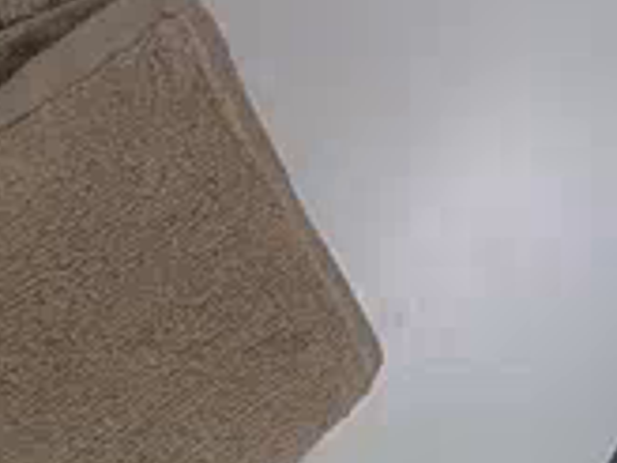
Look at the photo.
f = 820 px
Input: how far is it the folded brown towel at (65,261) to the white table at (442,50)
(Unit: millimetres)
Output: 192 mm
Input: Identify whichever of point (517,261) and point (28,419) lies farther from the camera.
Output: Point (517,261)
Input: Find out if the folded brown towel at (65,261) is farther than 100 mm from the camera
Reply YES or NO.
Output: YES
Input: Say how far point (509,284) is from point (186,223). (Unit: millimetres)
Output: 178 mm
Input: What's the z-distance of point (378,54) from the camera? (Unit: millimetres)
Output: 327 mm
